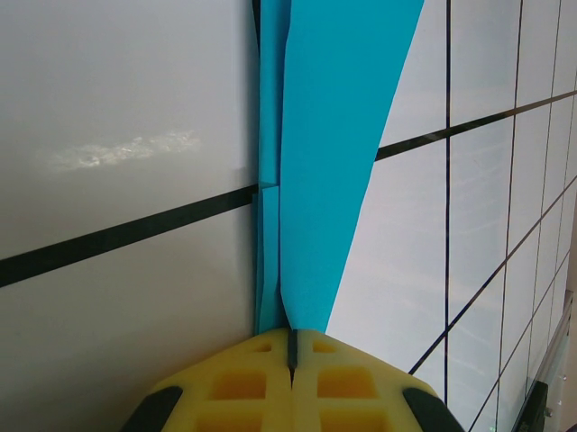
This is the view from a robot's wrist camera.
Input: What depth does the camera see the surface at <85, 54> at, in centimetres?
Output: 5.6
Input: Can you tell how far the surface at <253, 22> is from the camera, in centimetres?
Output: 7.7
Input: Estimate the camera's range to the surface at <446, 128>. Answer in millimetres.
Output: 151
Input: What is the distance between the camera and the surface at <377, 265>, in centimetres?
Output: 12.6
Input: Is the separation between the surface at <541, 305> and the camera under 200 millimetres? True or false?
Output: false
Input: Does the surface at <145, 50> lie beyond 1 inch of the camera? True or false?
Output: true
